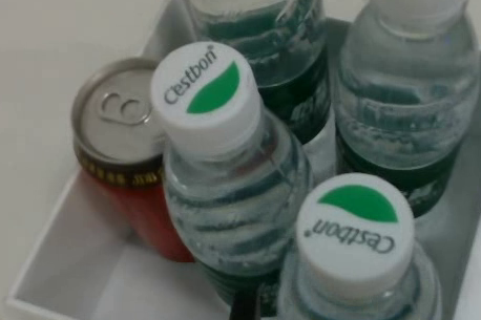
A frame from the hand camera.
Q: Distance between the can @ (120, 142) and the white-and-green cap @ (206, 100) please
Measure in metres. Digits only.
A: 0.091
Q: How wide does the white-and-green cap @ (206, 100) measure in metres? Digits only.
A: 0.031
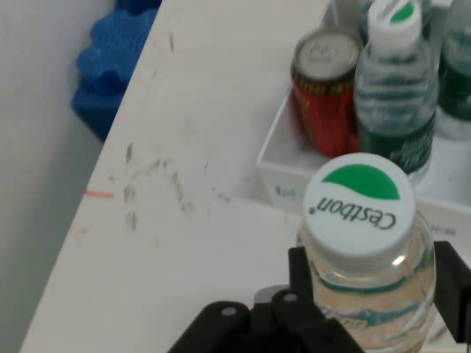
Q: Distance between the white-and-green cap @ (359, 203) and the can @ (328, 53) please
Measure in metres. Digits only.
A: 0.276
